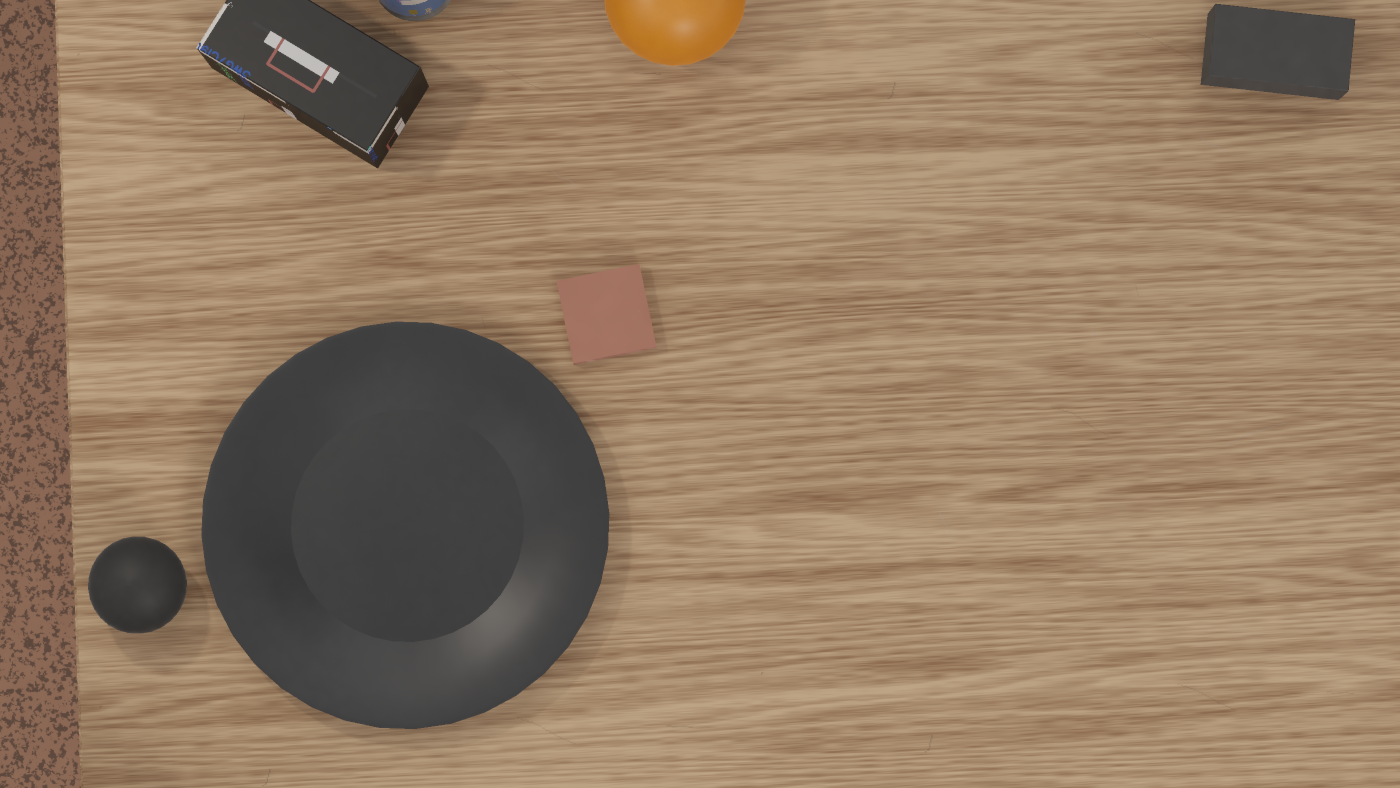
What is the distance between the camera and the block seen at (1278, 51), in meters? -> Roughly 1.90 m from the viewpoint.
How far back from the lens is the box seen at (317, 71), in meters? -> I'd say 1.87 m.
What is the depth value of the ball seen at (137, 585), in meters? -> About 1.85 m from the camera.
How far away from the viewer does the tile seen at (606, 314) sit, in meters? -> The tile seen at (606, 314) sits about 1.91 m away.
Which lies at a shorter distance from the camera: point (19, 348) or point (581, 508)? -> It looks like point (581, 508) is nearer.
